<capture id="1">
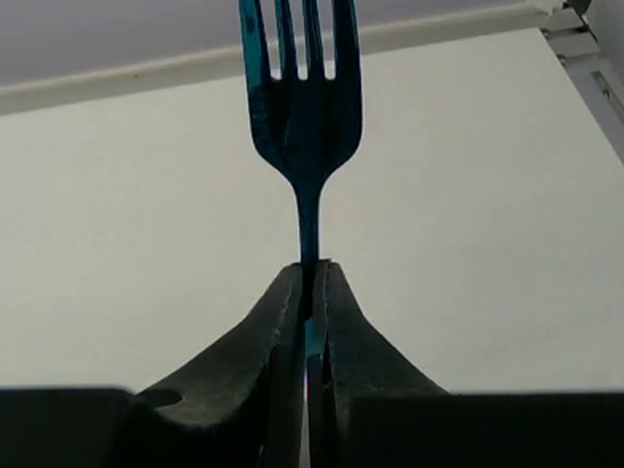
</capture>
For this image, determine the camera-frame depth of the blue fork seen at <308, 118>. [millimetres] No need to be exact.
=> 128mm
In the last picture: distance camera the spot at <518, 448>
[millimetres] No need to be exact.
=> 32mm
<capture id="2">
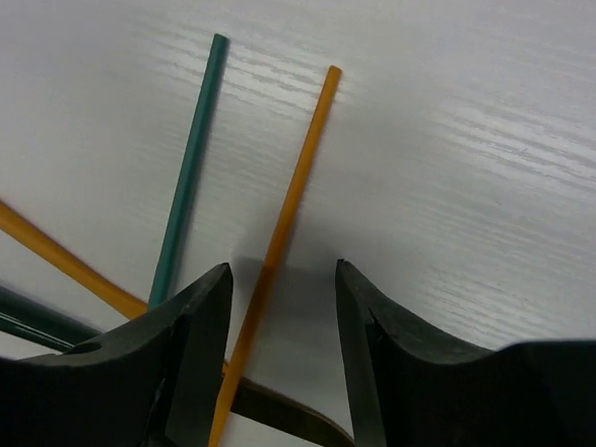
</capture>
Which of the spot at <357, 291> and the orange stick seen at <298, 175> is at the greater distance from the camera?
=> The orange stick seen at <298, 175>
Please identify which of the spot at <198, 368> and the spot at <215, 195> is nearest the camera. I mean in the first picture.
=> The spot at <198, 368>
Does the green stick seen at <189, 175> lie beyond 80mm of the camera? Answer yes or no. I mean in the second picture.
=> Yes
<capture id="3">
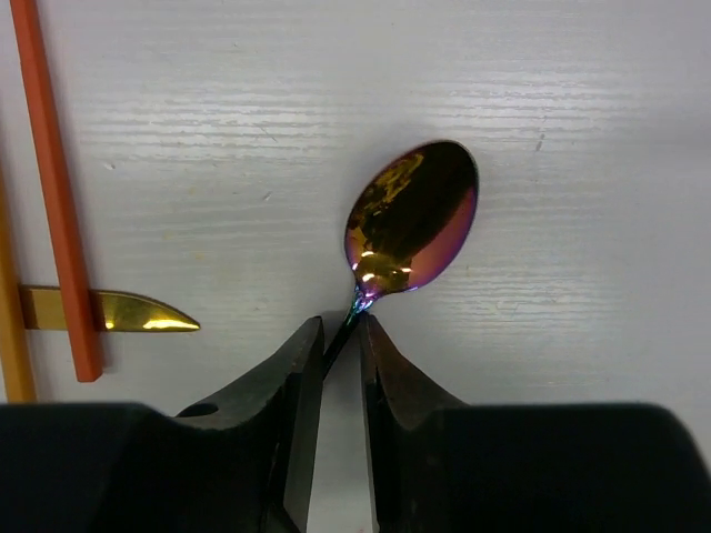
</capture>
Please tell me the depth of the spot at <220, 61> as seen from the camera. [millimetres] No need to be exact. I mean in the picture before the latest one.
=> 137mm
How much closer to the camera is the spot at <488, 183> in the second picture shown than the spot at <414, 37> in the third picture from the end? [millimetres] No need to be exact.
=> 319mm
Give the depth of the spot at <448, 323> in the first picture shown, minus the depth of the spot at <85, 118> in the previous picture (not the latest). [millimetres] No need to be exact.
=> 183mm
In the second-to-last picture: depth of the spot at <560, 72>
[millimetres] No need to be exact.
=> 122mm
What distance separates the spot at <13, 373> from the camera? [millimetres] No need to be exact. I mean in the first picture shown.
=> 325mm
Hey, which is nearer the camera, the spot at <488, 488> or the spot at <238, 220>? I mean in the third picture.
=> The spot at <488, 488>
